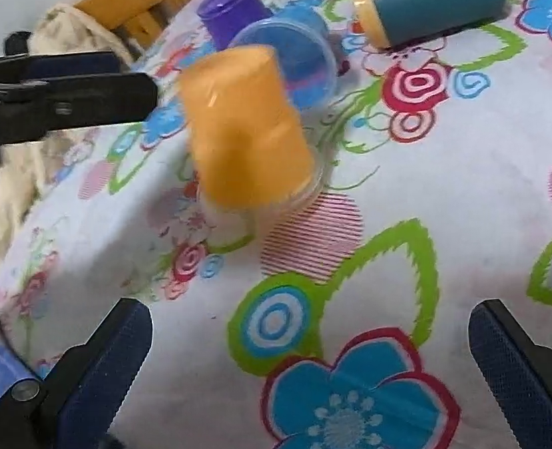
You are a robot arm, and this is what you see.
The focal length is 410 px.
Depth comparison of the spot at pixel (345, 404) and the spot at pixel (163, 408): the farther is the spot at pixel (163, 408).
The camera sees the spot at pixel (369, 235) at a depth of 0.200 metres.
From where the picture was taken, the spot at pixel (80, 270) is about 0.321 metres away.
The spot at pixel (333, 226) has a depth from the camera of 0.214 metres.
